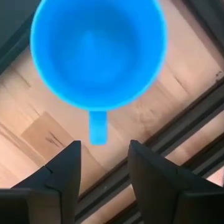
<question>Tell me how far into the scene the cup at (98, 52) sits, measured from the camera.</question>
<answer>200mm.</answer>
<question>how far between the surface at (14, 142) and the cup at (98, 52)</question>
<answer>142mm.</answer>
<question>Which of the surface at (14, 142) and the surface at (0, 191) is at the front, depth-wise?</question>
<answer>The surface at (0, 191).</answer>
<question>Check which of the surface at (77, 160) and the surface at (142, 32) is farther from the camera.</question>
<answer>The surface at (142, 32).</answer>
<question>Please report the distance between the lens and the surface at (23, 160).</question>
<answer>232mm.</answer>
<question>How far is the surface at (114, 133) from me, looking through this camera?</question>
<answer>239mm.</answer>
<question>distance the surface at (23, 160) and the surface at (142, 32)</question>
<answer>192mm.</answer>
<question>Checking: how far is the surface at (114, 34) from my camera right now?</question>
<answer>192mm.</answer>
